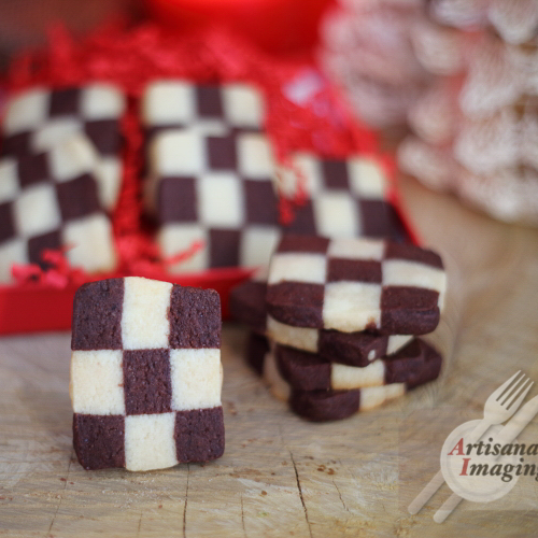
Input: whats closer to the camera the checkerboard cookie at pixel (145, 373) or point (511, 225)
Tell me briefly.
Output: The checkerboard cookie at pixel (145, 373) is closer.
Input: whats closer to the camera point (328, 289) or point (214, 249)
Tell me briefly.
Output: Point (328, 289) is closer.
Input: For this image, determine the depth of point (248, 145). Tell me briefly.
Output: 36.2 centimetres.
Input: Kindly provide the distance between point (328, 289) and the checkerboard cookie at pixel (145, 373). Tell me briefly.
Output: The distance is about 6.0 centimetres.
